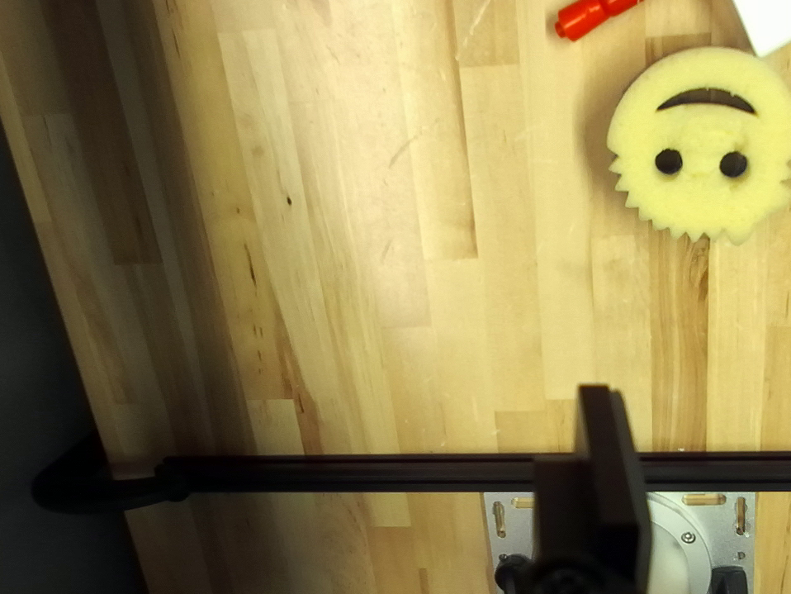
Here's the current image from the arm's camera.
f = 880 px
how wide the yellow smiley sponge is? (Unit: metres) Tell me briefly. Probably around 0.096 meters.
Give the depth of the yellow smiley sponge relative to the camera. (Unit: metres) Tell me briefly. I'd estimate 0.466 meters.
